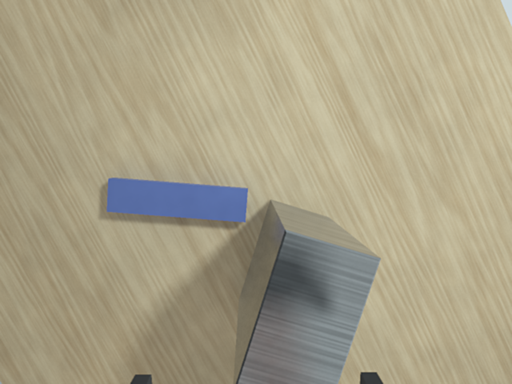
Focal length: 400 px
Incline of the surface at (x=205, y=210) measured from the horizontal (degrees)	0°
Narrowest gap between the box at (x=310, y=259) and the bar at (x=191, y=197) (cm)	1.2 cm
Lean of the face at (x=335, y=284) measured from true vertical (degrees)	90°
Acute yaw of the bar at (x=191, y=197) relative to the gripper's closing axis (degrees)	5°
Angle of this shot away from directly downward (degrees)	6°
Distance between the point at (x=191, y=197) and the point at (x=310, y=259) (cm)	11.5 cm
